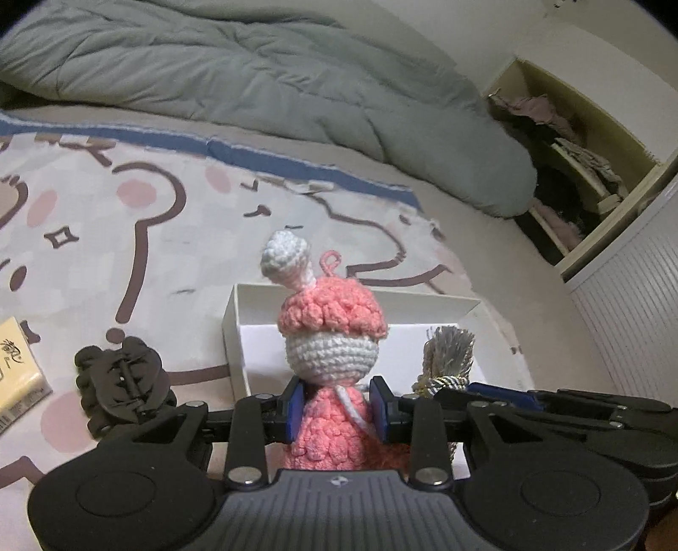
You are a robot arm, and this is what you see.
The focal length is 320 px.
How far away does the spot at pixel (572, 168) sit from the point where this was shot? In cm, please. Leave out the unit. 86.0
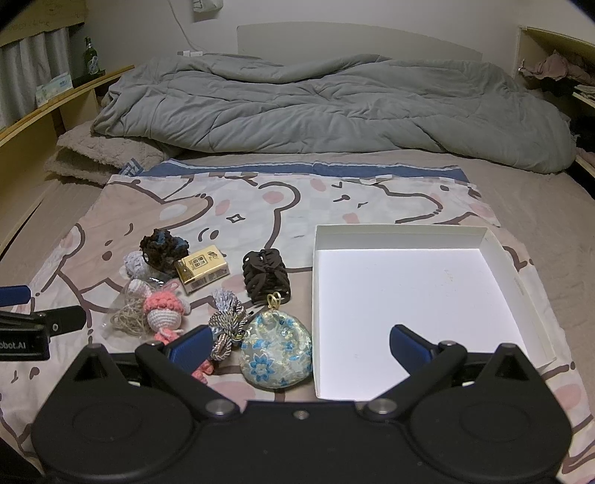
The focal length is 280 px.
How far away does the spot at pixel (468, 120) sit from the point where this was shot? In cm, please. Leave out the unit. 72.1
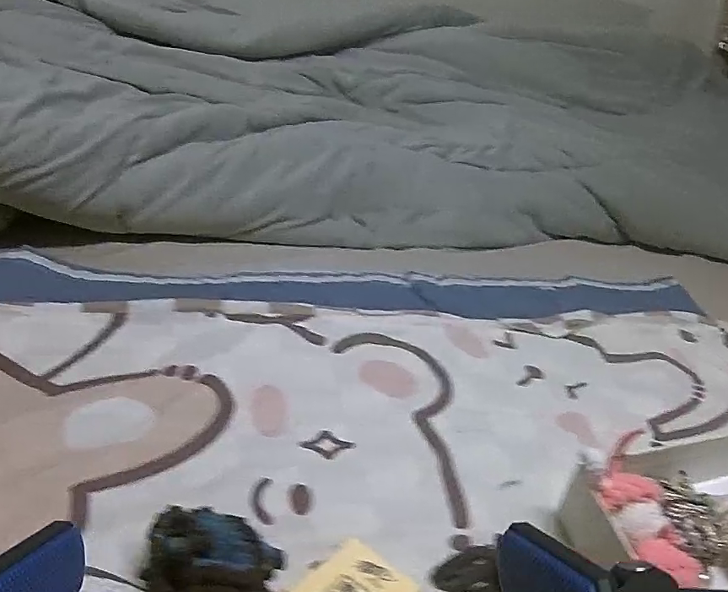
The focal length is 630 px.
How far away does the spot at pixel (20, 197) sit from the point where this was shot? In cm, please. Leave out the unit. 57.2
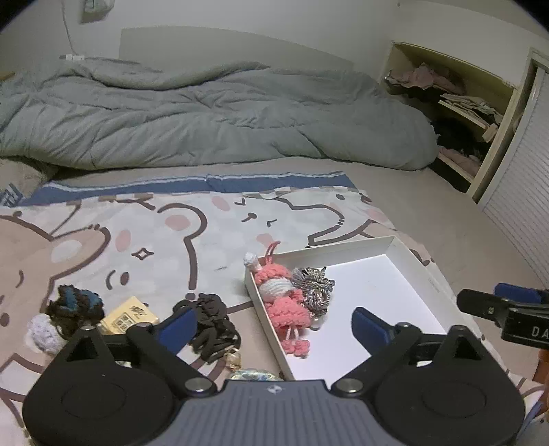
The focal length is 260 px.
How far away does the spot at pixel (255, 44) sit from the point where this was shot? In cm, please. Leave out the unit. 86.3
